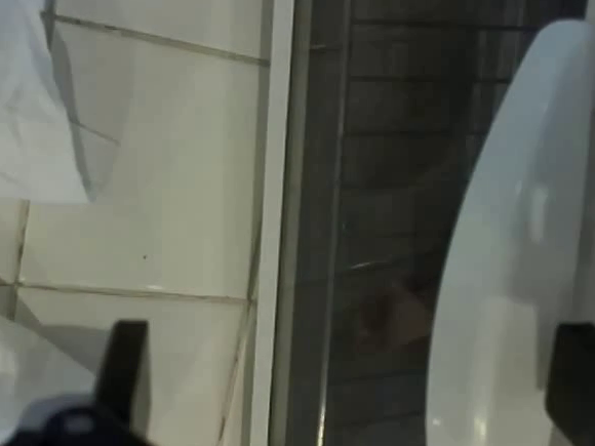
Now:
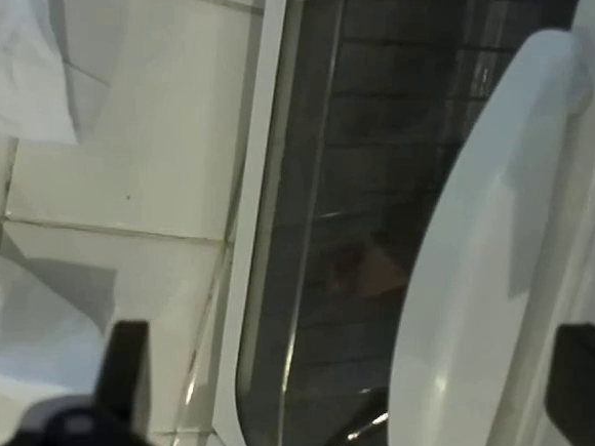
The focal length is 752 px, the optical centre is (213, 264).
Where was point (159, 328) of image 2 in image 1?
[184, 394]
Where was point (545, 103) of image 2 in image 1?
[566, 91]
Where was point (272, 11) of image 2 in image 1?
[278, 61]
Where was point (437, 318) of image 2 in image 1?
[470, 335]
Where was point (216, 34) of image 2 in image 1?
[225, 88]
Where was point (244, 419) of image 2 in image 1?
out of view
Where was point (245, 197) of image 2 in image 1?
[265, 249]
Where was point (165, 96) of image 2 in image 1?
[177, 153]
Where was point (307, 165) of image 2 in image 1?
[325, 208]
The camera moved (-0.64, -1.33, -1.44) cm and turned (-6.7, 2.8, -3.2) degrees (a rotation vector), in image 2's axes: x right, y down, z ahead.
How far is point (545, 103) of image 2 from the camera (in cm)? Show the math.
Same point in image 1: (566, 91)
Lens distortion: small
Corrected for the turn = (566, 91) rotated by (6.7, -2.8, 3.2) degrees = (544, 20)
Parallax in y = 20 - 103 = -83 px
Pixels from centre = 20 - 264 = -244 px
Depth = (focal length * move down - pixels from centre * move ahead) / parallax = (752 * (-1.33) - (-244) * (-1.44)) / (-83) = (-1000.16 - 351.36) / (-83) = -1351.52 / (-83) = 16.3 cm
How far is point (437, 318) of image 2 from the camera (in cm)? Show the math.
Same point in image 1: (470, 335)
Lens distortion: small
Corrected for the turn = (470, 335) rotated by (6.7, -2.8, 3.2) degrees = (427, 259)
Parallax in y = 259 - 318 = -59 px
Pixels from centre = 259 - 264 = -5 px
Depth = (focal length * move down - pixels from centre * move ahead) / parallax = (752 * (-1.33) - (-5) * (-1.44)) / (-59) = (-1000.16 - 7.2) / (-59) = -1007.36 / (-59) = 17.1 cm
